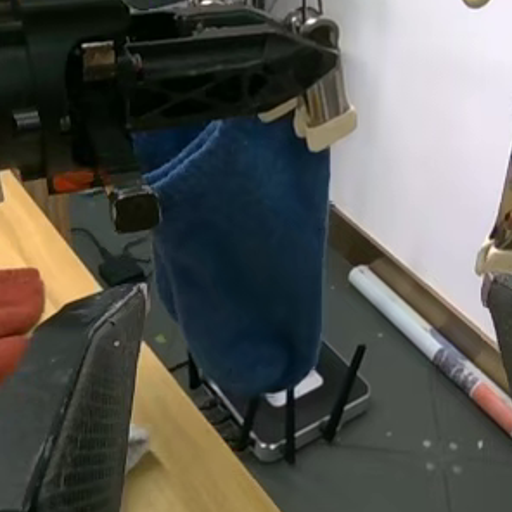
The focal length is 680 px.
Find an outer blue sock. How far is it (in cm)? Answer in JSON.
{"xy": [243, 187], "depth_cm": 28.1}
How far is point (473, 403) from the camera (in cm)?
113.3
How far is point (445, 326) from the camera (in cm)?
121.5
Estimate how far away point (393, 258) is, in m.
1.301
